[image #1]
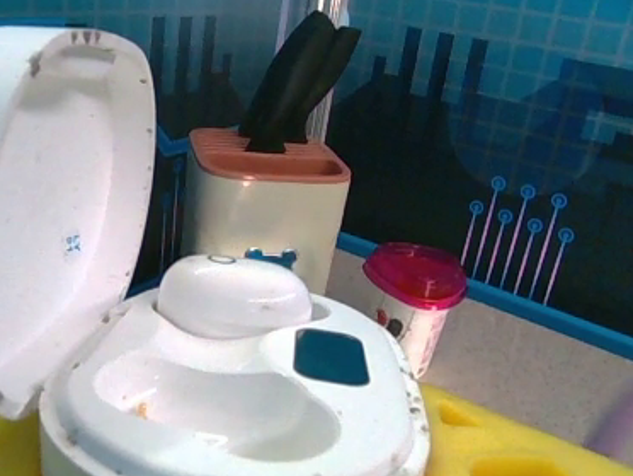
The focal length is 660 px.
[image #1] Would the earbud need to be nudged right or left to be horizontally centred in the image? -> right
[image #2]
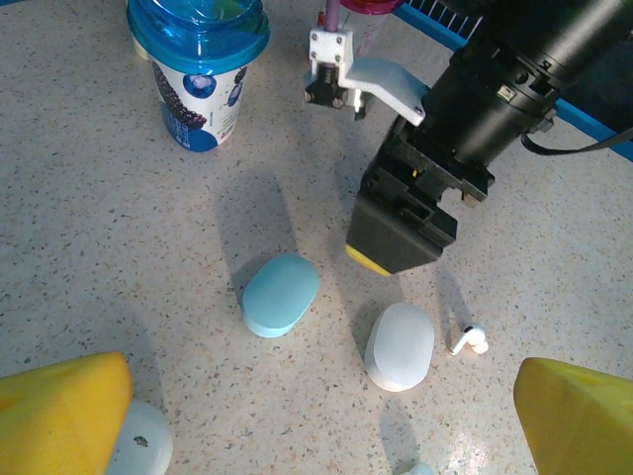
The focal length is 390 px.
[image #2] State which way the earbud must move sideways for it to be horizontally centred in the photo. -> left
